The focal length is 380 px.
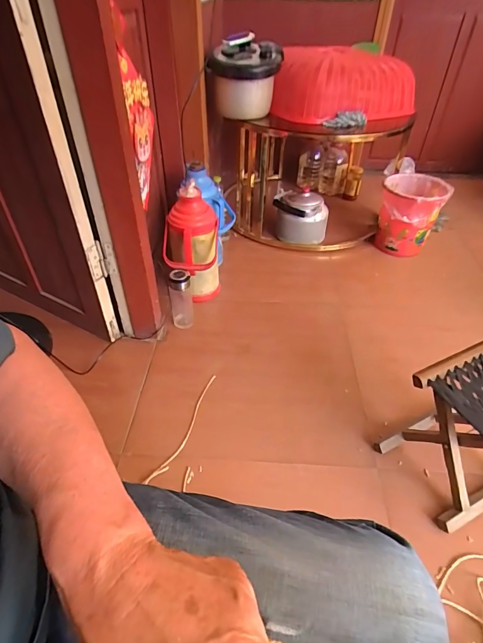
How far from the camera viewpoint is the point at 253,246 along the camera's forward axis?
154.0 centimetres

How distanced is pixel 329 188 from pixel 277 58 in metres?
0.90

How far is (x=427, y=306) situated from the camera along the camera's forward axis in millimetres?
1281

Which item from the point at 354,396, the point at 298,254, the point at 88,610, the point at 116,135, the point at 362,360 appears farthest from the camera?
the point at 298,254

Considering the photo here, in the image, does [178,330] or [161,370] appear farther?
[178,330]

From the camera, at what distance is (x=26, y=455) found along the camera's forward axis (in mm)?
277

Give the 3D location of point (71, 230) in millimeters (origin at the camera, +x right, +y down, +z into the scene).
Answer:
(-412, -220, 914)

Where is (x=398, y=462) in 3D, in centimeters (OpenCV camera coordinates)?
(36.3, 32.6, 87.3)

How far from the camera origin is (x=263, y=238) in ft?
5.10

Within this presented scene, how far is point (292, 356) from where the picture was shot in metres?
1.11

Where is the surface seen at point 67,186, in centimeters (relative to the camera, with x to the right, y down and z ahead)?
(-38.2, -29.8, 83.0)

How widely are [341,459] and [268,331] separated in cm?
43.5

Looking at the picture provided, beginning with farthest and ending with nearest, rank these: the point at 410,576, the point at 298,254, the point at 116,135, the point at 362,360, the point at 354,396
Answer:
the point at 298,254, the point at 362,360, the point at 354,396, the point at 116,135, the point at 410,576

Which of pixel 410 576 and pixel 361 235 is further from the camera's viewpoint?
pixel 361 235

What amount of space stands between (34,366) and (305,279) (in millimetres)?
1159

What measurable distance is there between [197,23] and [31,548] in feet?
4.26

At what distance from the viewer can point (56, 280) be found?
1.09 meters

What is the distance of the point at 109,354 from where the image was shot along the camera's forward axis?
44.25 inches

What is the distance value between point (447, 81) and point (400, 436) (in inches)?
91.94

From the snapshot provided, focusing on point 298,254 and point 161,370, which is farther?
point 298,254

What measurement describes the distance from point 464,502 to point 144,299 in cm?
90.9

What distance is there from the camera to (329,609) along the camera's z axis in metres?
0.29

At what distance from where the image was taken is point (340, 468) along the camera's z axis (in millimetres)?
868
